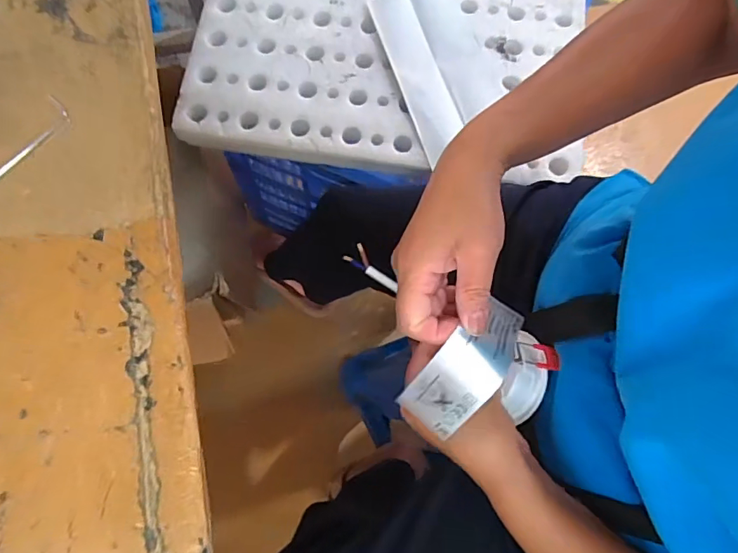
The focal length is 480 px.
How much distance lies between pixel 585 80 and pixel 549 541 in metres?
0.279

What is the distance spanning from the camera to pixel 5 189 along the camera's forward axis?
0.800 ft

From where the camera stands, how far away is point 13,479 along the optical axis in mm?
205

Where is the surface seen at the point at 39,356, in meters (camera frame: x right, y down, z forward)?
(-0.159, 0.038, 0.224)

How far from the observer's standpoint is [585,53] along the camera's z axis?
315 millimetres

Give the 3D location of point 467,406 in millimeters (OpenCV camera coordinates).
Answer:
(61, 81, 301)

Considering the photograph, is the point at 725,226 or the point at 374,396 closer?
the point at 725,226

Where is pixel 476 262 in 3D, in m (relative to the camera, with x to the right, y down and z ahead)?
(0.063, -0.008, 0.286)

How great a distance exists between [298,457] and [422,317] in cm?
74.5

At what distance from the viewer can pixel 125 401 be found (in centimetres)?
21.9

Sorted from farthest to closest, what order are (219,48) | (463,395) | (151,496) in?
(219,48), (463,395), (151,496)

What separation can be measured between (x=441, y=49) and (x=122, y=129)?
53.5cm

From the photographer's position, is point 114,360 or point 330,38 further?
point 330,38

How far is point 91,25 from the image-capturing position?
272 millimetres

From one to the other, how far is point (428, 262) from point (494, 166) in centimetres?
7.0

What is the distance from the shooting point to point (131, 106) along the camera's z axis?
0.854 ft

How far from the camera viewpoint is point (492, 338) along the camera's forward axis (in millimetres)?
306

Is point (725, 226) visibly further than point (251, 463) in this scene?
No

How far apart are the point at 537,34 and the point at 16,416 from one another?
772 millimetres

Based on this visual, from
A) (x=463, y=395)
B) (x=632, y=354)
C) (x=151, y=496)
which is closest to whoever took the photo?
(x=151, y=496)

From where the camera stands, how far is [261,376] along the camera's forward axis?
36.83 inches

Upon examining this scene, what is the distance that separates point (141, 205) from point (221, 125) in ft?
1.370

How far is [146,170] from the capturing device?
25.2 cm
